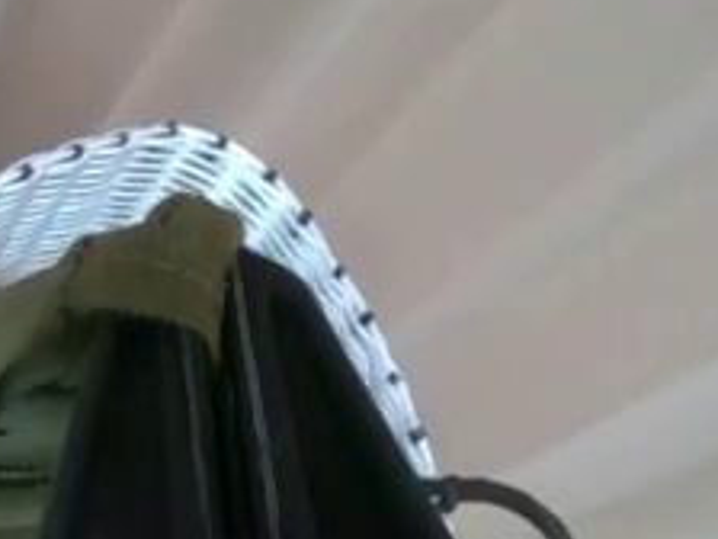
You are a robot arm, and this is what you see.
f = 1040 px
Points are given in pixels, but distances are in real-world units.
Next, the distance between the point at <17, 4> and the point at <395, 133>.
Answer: About 26.0cm.
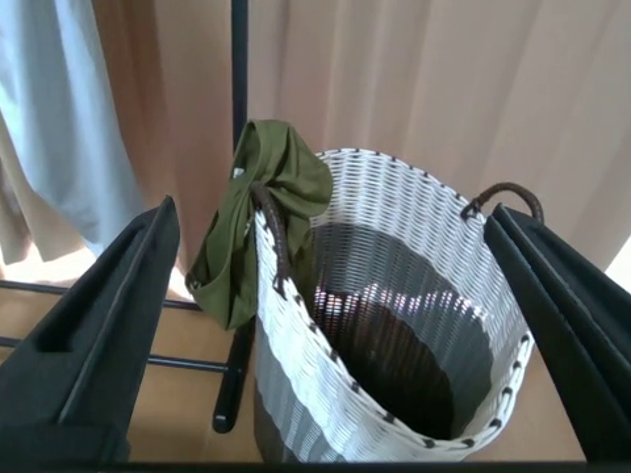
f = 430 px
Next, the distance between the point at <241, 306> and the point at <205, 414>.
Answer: About 35.6cm.
